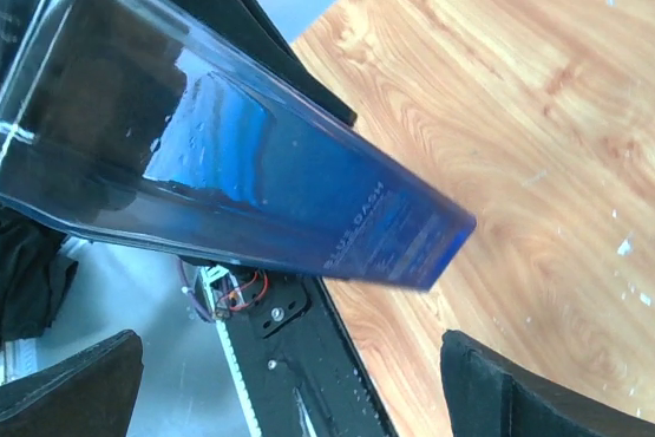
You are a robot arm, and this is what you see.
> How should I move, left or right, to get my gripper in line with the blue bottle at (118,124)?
Left
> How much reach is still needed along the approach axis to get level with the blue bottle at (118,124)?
1.2 cm
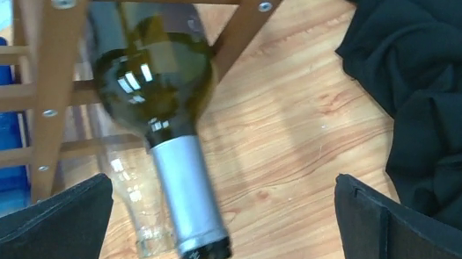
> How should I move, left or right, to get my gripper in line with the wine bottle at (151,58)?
Left
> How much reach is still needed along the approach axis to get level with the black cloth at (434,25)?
17.8 cm
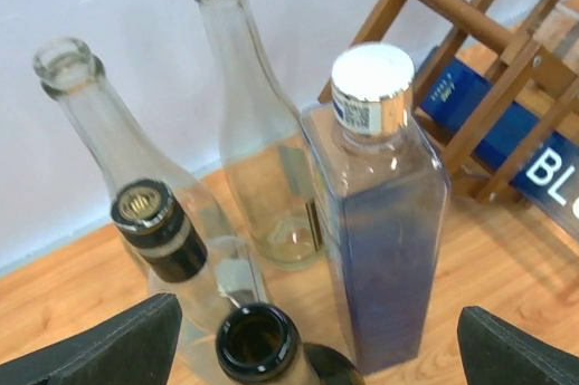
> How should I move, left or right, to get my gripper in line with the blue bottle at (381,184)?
Right
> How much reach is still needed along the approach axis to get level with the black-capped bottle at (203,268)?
7.5 cm
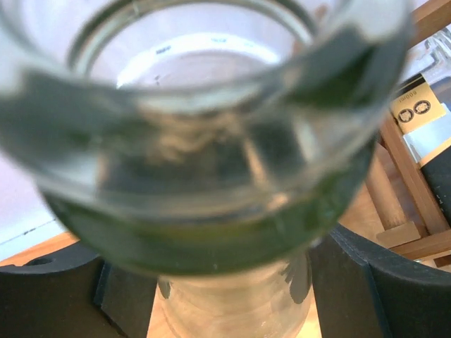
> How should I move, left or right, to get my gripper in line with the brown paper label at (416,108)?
Right
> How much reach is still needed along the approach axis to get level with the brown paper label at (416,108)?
7.8 cm
